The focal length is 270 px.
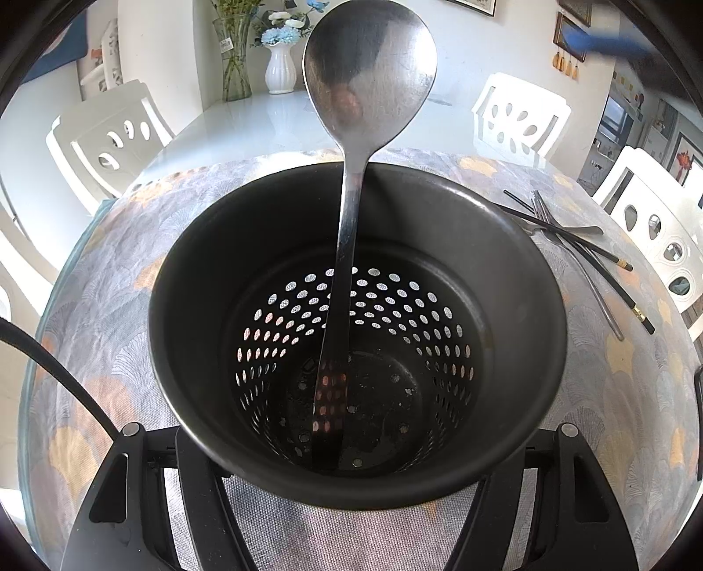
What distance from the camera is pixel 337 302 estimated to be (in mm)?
70

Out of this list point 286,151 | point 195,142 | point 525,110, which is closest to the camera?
point 286,151

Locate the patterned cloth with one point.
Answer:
[109, 308]

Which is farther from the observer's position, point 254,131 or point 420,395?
point 254,131

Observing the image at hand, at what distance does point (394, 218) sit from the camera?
73 mm

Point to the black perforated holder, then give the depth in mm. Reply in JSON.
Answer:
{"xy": [519, 316], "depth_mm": 52}

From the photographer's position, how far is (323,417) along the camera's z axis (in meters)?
0.063

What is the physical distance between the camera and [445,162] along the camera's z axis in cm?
27.9

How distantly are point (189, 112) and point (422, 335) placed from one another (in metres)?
0.808

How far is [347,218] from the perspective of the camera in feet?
0.224

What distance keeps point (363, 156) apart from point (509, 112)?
0.862 metres

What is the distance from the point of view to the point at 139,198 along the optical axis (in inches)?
8.53

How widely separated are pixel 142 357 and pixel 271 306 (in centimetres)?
10.3

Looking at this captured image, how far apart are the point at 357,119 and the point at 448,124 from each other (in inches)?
20.51

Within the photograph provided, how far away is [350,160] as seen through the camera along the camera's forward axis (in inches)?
2.56

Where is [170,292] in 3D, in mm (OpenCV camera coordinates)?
(-35, 0, 44)

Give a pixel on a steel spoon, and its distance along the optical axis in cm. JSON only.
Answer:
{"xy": [351, 211], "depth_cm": 6.8}

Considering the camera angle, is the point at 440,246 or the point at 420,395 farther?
the point at 420,395

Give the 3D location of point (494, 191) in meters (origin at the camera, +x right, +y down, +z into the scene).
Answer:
(0.158, -0.111, 0.250)

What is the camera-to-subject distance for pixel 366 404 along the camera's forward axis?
104 mm
